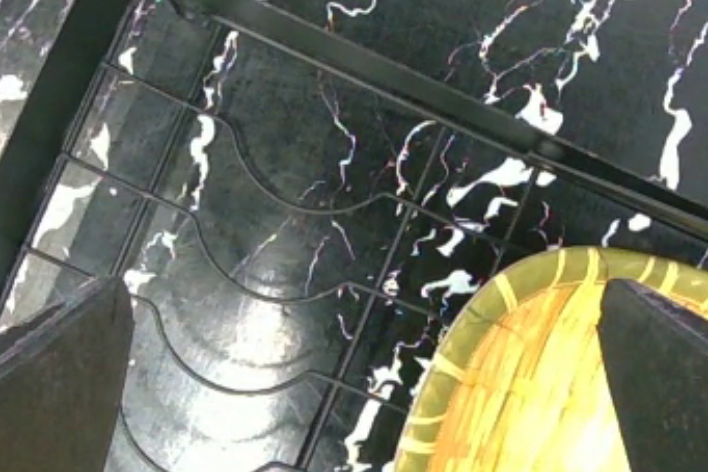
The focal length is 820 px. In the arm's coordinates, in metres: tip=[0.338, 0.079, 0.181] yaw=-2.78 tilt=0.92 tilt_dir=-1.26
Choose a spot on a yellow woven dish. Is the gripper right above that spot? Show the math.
Yellow woven dish: at (572, 470)
Spot straight below the gripper: (344, 262)
Error right in the picture ≈ 0.081 m
Error up in the picture ≈ -0.075 m
Picture right, in the arm's axes = (cos(yaw), sin(yaw)) = (cos(-2.78), sin(-2.78)) = (-0.935, -0.354)
Picture up, in the arm's axes = (-sin(yaw), cos(yaw)) = (0.354, -0.935)
Move = error right × picture right + error up × picture up = 0.081 × (-0.935, -0.354) + (-0.075) × (0.354, -0.935) = (-0.102, 0.041) m
Target = tip + move = (0.338, 0.079) + (-0.102, 0.041) = (0.236, 0.120) m
Length of the move = √((-0.102)² + 0.041²) = 0.110 m
Lined up (within 0.02 m)? 0.110 ≥ 0.02, so no
